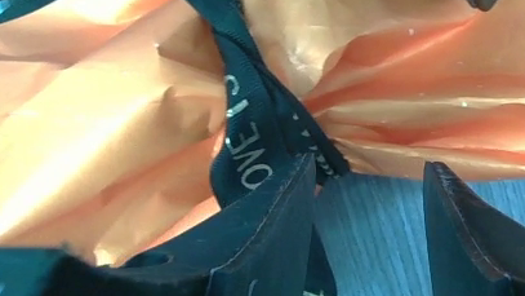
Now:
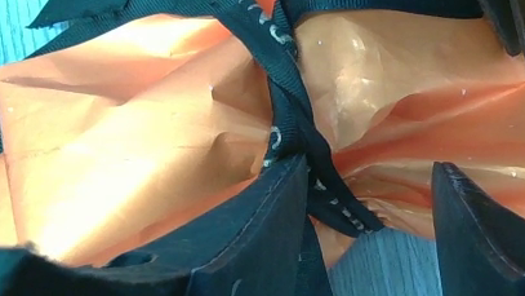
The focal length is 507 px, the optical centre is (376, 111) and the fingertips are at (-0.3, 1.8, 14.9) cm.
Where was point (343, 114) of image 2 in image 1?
[296, 63]
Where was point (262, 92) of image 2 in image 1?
[211, 47]
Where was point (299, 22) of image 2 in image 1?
out of view
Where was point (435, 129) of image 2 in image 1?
[388, 71]
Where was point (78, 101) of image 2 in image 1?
[24, 69]
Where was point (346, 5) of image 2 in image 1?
out of view
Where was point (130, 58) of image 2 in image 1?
[74, 26]
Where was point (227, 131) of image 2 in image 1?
[177, 85]
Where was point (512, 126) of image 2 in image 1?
[461, 61]
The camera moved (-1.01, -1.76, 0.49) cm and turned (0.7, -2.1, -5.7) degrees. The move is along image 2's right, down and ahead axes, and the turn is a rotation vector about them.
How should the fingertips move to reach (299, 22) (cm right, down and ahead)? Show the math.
Same point in image 1: out of view, so can't triangulate
Depth by eye: about 14.6 cm
Right of the camera = (x - centre x) * depth / focal length = (299 - 376) * 14.6 / 507 = -2.2 cm
Down from the camera = (y - centre y) * depth / focal length = (22 - 111) * 14.6 / 507 = -2.6 cm
Offset = (right, down, depth) - fingertips = (-2.2, -2.6, 14.6) - (-0.3, 1.8, 14.9) = (-1.9, -4.4, -0.3) cm
If I closed now, would that point be between the fingertips? no
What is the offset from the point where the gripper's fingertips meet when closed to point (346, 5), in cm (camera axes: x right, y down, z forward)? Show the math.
Same point in image 1: out of view, so can't triangulate
Depth by eye: about 14.5 cm
Right of the camera = (x - centre x) * depth / focal length = (346 - 376) * 14.5 / 507 = -0.9 cm
Down from the camera = (y - centre y) * depth / focal length = (5 - 111) * 14.5 / 507 = -3.0 cm
Offset = (right, down, depth) - fingertips = (-0.9, -3.0, 14.5) - (-0.3, 1.8, 14.9) = (-0.6, -4.8, -0.4) cm
If I closed now, would that point be between the fingertips? no
